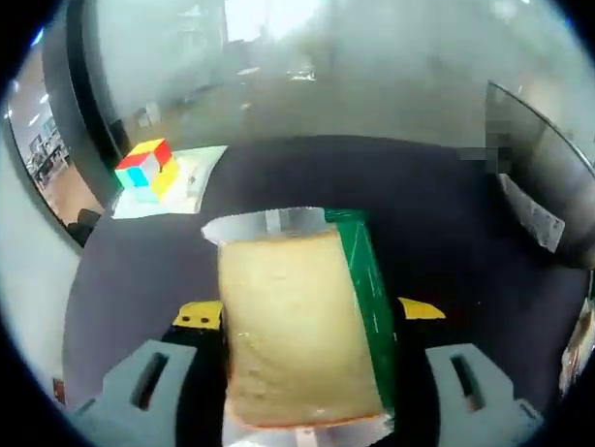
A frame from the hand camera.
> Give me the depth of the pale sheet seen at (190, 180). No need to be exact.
19 centimetres
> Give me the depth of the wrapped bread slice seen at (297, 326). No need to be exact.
9 centimetres
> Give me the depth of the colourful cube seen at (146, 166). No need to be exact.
16 centimetres
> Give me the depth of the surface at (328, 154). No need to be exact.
22 centimetres
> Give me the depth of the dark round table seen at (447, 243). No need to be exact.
13 centimetres
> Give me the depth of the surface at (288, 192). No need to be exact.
18 centimetres
